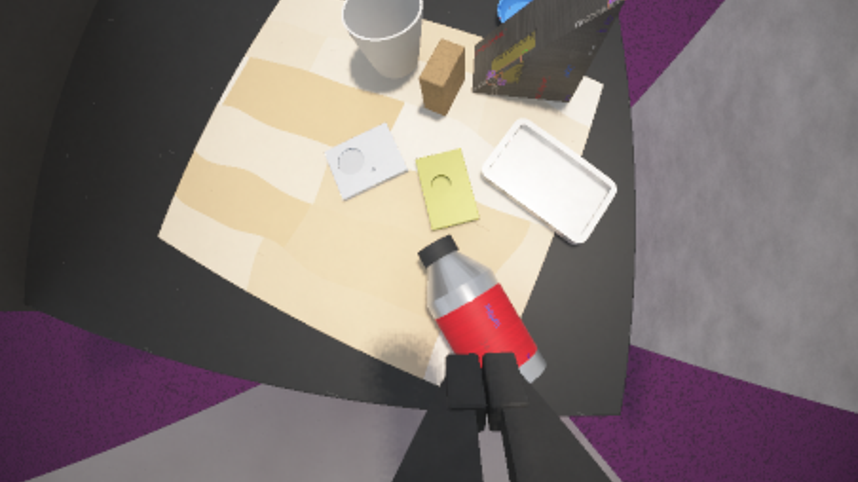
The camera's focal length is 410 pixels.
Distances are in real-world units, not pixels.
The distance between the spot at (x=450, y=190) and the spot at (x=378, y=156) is 70 mm.
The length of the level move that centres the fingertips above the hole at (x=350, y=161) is 161 mm.
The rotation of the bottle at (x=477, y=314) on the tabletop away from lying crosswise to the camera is 60°.
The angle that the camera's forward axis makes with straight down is 7°.
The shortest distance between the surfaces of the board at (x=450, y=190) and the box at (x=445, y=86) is 35 mm.
